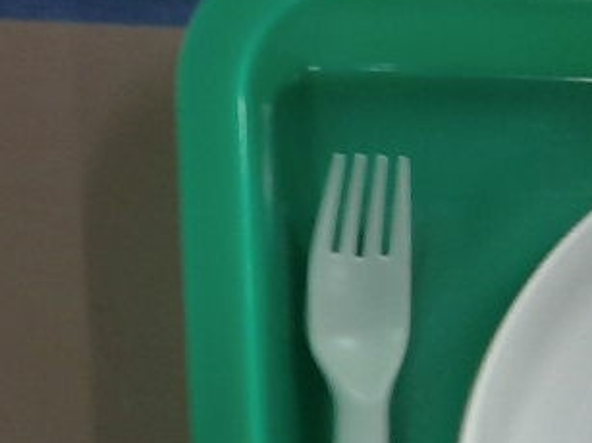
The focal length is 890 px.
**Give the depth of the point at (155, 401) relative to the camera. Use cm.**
About 21.2 centimeters.

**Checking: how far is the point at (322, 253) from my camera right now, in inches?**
About 8.4 inches.

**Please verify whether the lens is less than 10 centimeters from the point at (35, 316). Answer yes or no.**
No.

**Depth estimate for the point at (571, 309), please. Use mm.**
About 221 millimeters.

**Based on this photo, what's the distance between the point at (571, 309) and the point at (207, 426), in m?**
About 0.097 meters.

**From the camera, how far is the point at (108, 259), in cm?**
About 21.2 centimeters.

